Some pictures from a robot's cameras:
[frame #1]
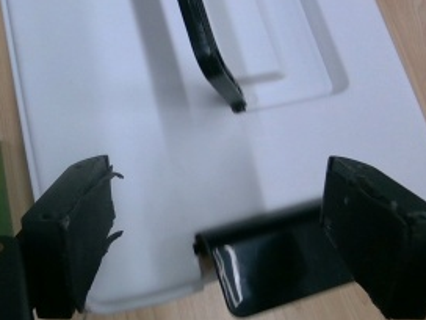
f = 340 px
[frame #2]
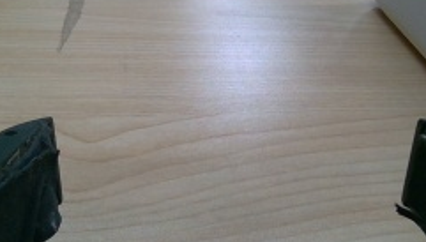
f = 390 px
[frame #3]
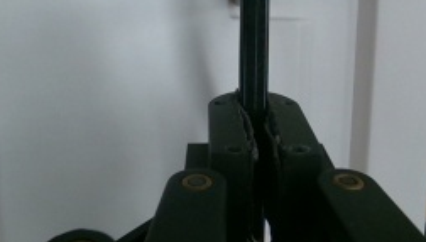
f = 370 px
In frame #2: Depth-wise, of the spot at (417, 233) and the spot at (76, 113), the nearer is the spot at (417, 233).
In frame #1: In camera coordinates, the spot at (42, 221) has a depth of 2.5 inches.
